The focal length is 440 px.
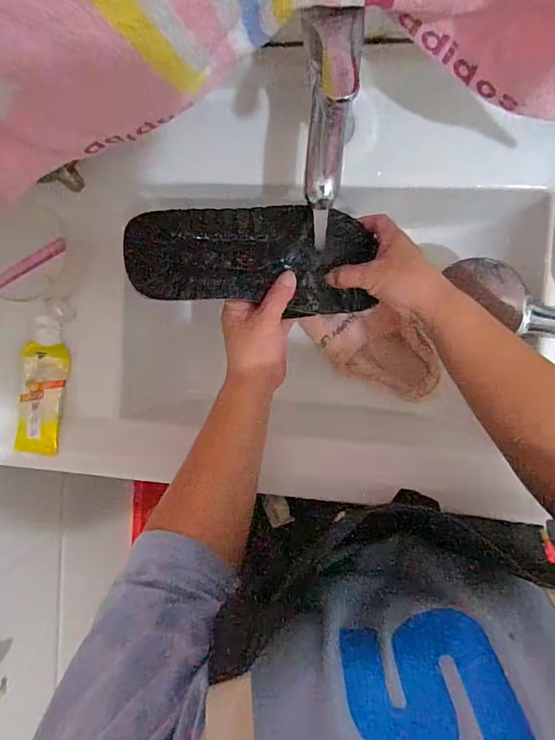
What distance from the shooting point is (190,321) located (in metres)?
0.557

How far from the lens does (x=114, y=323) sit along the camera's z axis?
519 millimetres

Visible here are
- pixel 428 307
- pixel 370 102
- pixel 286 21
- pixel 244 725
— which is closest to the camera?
pixel 244 725

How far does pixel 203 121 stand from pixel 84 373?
0.315 metres

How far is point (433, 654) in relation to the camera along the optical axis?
0.704 ft

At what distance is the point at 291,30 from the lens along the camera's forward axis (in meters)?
0.326

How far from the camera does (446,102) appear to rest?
45.1 cm

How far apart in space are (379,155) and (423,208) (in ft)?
0.334

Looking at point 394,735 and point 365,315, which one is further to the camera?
point 365,315

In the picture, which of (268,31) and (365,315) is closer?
(268,31)

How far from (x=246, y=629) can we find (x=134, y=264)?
305 millimetres

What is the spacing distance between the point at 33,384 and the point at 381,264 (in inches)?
15.90

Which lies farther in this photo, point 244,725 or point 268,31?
point 268,31

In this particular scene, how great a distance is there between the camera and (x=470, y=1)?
308mm

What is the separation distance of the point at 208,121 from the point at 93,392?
33.4 cm

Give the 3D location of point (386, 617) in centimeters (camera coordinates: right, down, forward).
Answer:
(6.0, 13.6, 24.3)

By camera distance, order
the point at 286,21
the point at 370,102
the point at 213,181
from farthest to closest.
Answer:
the point at 213,181
the point at 370,102
the point at 286,21

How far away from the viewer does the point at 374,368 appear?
1.883ft

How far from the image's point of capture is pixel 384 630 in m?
0.234

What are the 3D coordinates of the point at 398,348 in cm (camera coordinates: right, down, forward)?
(15.3, -2.8, 55.6)

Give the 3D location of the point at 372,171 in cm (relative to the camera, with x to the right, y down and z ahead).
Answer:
(10.5, -21.9, 48.8)

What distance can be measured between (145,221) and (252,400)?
0.613 ft

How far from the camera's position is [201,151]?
498mm
